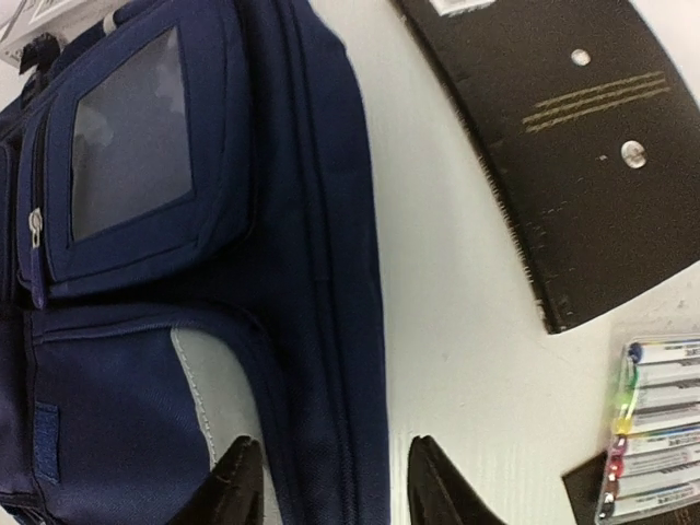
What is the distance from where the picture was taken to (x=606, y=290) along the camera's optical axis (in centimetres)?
14.5

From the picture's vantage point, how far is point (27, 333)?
0.151m

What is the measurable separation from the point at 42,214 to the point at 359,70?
18.6 cm

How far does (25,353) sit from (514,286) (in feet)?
0.844

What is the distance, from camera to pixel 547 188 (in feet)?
0.505

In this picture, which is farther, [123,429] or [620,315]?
[620,315]

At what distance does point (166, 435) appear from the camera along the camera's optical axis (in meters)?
0.116

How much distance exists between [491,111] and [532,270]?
0.256 ft

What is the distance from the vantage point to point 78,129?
0.147 meters

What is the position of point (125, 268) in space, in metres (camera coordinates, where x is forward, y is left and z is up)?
(0.131, 0.085, -0.002)

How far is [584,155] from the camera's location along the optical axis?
15.1 centimetres

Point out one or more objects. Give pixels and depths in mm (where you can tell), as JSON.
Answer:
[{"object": "bare desk", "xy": [459, 306], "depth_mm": 172}, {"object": "markers", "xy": [656, 427]}, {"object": "black notebook", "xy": [591, 164], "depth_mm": 150}, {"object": "backpack", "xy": [306, 219]}]

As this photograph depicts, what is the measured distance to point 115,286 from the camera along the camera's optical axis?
0.437ft

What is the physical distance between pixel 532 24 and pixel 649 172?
100mm

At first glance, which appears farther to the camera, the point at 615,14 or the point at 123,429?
the point at 615,14

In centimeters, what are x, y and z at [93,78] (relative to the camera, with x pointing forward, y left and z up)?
(14.9, 12.8, 9.5)

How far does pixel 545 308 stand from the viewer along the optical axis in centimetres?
15.5
